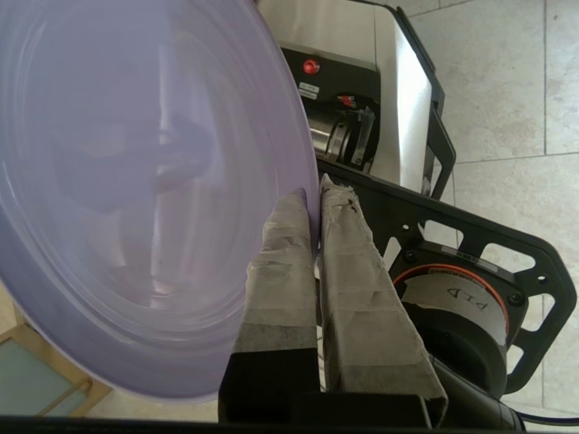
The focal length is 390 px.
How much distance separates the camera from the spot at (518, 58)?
77.5 cm
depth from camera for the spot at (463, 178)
90.3 cm
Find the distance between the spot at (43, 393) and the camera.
191.0 cm
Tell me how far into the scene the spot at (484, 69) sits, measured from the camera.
80.9 cm
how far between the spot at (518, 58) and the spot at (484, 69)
6.3 cm
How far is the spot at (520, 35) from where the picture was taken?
76.1 cm
